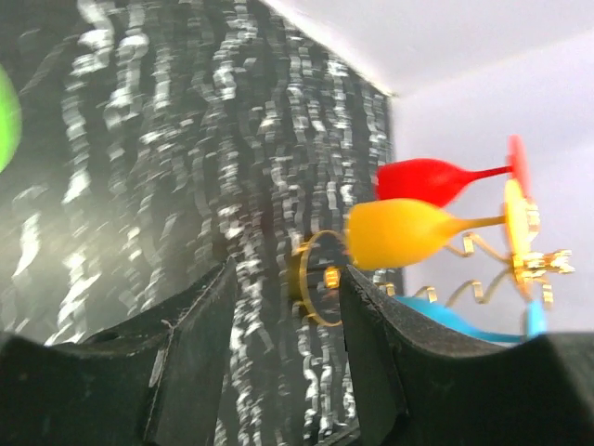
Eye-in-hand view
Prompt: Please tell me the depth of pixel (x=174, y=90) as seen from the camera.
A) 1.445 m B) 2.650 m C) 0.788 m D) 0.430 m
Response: D)

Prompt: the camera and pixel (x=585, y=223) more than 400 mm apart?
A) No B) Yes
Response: B)

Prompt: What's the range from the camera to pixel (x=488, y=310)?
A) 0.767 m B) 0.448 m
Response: A)

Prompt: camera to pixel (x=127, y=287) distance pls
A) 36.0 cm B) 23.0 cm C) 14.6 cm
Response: A)

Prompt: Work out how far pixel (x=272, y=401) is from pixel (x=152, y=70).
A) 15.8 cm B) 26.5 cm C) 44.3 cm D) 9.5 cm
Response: C)

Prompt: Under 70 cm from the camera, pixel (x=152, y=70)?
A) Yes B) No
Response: A)

